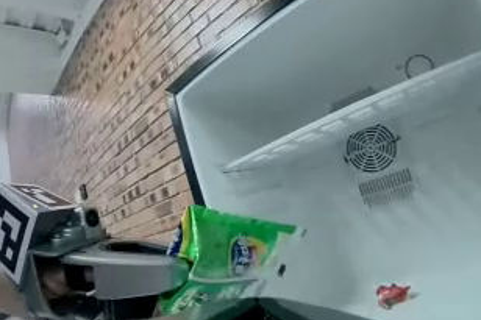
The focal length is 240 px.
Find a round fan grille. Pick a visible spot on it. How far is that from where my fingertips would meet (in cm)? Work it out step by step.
Where the fingertips would meet: pixel (243, 290), depth ≈ 10.7 cm
Round fan grille: pixel (370, 150), depth ≈ 35.5 cm
Forward = object depth − fingertip depth = 35.5 − 10.7 = 24.8 cm
Right of the fingertips ≈ 18.7 cm
Down from the fingertips ≈ -9.8 cm
Distance = √(forward² + right² + down²) = √(24.8² + 18.7² + (-9.8)²) = 32.6 cm
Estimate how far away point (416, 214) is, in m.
0.33
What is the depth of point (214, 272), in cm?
17.0
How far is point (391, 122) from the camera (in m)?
0.33
